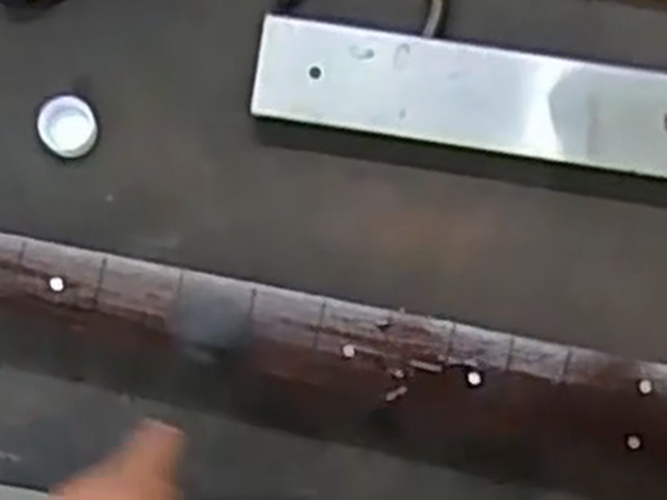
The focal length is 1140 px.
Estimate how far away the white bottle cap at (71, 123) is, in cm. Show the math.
Opposite edges: (67, 94), (67, 162)
Real size ~ 3.8 cm
Size in pixels = 162 - 94 = 68 px
Depth = focal length * real size / size in pixels = 1140 * 3.8 / 68 = 63.7 cm
